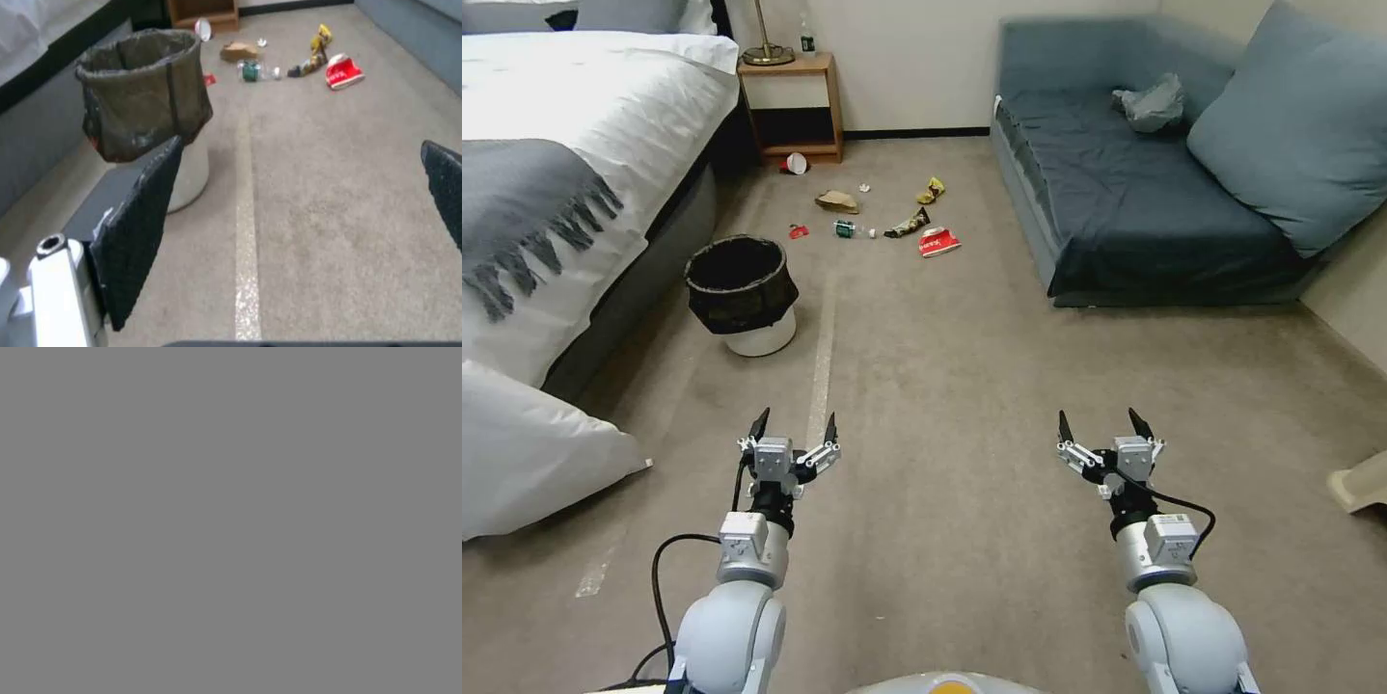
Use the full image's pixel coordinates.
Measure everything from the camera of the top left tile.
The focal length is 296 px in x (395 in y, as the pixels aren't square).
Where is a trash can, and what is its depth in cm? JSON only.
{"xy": [143, 98], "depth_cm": 51.5}
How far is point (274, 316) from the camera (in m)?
0.433
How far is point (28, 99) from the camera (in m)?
0.730
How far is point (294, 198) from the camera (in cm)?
62.6
